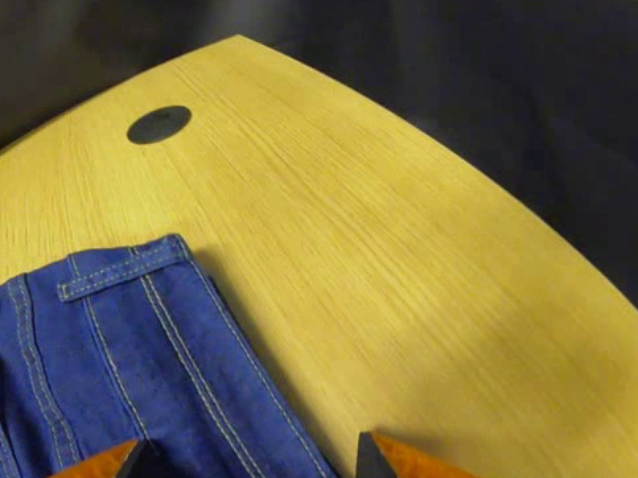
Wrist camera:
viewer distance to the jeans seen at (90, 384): 14.4cm.
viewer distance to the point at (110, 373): 14.7cm.
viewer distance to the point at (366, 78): 61.2cm.
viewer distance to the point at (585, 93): 40.2cm.
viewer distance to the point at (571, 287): 18.5cm.
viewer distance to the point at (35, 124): 36.0cm.
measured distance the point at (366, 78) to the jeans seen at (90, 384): 60.7cm.
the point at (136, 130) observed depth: 32.0cm.
